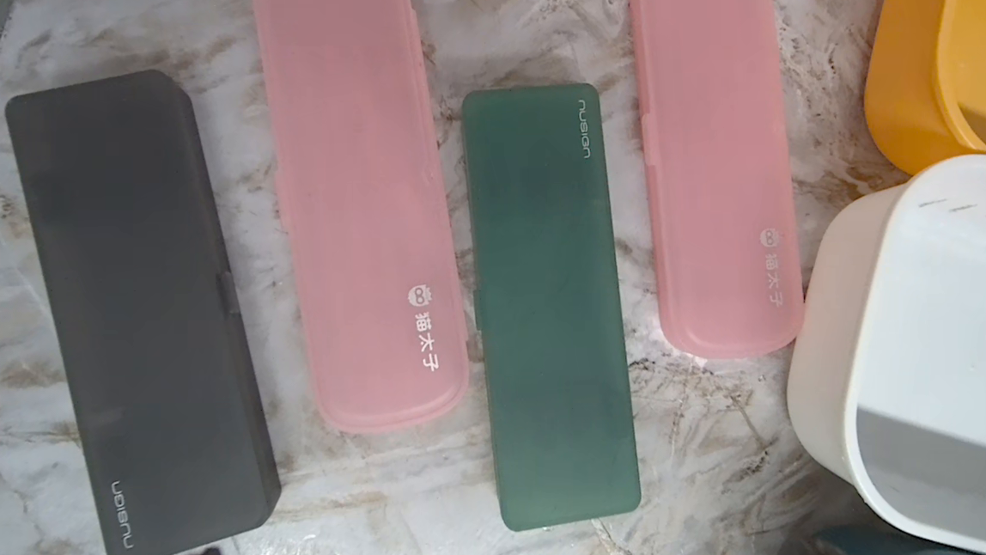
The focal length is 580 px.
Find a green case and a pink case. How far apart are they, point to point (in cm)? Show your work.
Green case: at (538, 182), depth: about 28.0 cm
Pink case: at (360, 175), depth: about 27.5 cm
Gap across the image: about 8.5 cm
Depth gap = 28.0 - 27.5 = 0.5 cm
Straight-line distance = sqrt(gap across the image^2 + depth gap^2) = sqrt(8.5^2 + 0.5^2) = 8.5 cm
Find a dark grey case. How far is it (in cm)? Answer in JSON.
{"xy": [108, 150], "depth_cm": 25.1}
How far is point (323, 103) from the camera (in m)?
0.274
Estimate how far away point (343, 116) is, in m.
0.275
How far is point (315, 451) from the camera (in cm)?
28.2
